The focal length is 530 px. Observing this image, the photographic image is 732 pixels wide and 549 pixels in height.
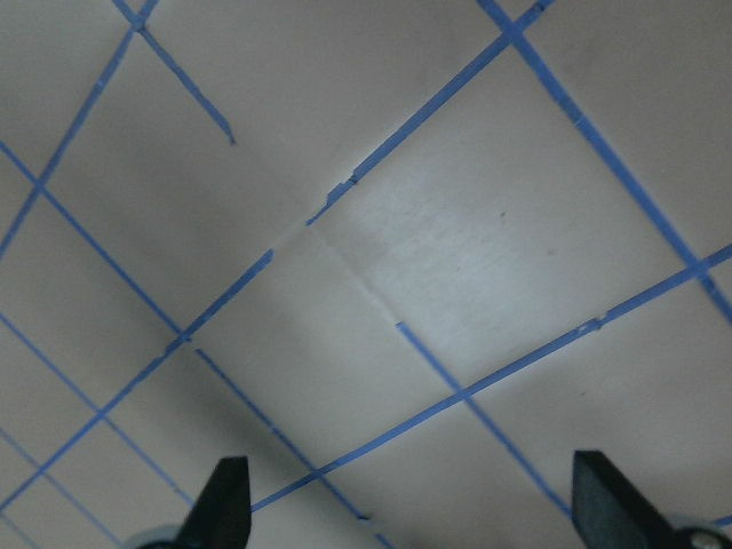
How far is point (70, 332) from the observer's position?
0.647 m

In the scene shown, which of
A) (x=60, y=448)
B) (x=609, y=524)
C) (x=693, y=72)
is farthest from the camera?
(x=60, y=448)

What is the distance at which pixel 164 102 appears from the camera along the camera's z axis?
0.501 metres

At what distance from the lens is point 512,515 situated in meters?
0.564

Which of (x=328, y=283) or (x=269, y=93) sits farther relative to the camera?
(x=328, y=283)

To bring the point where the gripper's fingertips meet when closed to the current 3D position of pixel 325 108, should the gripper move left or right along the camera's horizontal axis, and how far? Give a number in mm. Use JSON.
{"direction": "left", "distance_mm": 50}

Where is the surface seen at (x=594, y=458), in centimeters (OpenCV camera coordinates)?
(5.8, 4.8, 13.8)

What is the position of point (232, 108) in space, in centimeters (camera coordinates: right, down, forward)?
(-12.5, -15.3, 48.9)

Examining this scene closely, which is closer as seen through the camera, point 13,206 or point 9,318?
point 13,206

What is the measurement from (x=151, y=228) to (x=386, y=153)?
26.4 centimetres

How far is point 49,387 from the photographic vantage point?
2.275 ft

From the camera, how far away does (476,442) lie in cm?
54.7

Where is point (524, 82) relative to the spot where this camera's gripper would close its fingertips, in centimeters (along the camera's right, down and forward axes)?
(11.0, -20.7, 25.5)

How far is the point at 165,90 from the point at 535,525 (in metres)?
0.573

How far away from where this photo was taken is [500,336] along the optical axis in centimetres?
50.6

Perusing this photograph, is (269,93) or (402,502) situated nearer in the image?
(269,93)

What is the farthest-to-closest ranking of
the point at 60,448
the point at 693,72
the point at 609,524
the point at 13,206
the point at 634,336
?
the point at 60,448, the point at 13,206, the point at 634,336, the point at 693,72, the point at 609,524

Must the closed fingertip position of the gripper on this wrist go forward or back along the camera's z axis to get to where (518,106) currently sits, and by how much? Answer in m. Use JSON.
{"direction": "forward", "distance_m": 0.263}

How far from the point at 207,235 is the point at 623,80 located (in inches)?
15.64

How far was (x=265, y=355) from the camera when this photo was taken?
0.580 metres

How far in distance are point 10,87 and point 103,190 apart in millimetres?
135

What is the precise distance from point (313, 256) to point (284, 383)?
15.6 centimetres

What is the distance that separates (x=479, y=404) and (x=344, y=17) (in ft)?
1.241

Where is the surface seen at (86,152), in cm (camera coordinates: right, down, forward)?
(-28.9, -12.5, 54.4)

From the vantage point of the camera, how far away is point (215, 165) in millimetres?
513

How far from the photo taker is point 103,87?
0.510 metres

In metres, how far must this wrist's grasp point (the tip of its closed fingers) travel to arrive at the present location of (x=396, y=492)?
0.476
